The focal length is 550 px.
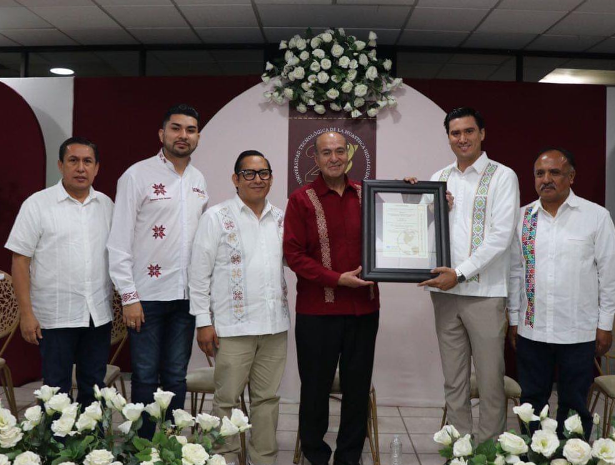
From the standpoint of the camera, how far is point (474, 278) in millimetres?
2799

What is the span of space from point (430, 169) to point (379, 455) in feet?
7.03

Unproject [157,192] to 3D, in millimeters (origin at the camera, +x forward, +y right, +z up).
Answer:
(2888, -783, 209)

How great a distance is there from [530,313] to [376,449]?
116 cm

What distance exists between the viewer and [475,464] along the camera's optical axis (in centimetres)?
146

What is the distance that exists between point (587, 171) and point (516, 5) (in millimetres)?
1628

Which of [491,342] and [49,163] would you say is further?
[49,163]

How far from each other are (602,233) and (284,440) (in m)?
2.25

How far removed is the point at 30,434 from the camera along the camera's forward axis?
1598 mm

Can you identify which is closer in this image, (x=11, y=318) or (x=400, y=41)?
(x=11, y=318)

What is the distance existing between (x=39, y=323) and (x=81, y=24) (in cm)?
335

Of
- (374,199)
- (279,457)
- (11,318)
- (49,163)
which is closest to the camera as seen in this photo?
(374,199)

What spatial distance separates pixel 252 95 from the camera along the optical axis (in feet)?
14.3

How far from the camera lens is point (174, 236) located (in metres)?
2.89

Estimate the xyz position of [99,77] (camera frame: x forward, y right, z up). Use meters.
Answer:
(5.14, -1.94, 1.44)

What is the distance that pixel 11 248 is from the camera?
278 cm

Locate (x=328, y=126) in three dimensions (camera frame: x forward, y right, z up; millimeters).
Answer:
(4331, 164, 828)

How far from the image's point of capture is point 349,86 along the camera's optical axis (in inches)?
164

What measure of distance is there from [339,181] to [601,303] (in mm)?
1486

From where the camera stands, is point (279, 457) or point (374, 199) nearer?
point (374, 199)

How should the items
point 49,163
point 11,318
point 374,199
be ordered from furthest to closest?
point 49,163 > point 11,318 > point 374,199

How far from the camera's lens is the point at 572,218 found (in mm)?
2848

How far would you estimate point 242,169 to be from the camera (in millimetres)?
2791
